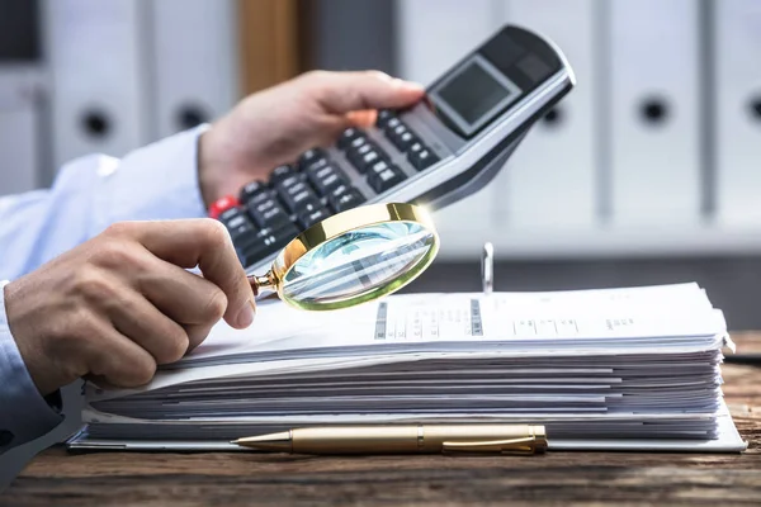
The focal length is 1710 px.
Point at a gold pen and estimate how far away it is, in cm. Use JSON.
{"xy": [405, 440], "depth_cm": 72.2}
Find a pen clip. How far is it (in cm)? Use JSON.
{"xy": [494, 446], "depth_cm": 72.0}
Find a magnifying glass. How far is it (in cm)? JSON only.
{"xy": [353, 256], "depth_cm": 77.0}
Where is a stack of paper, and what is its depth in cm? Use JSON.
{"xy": [445, 370], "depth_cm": 73.8}
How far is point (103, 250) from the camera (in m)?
0.749
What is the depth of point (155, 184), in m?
1.104
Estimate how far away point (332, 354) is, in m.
0.739
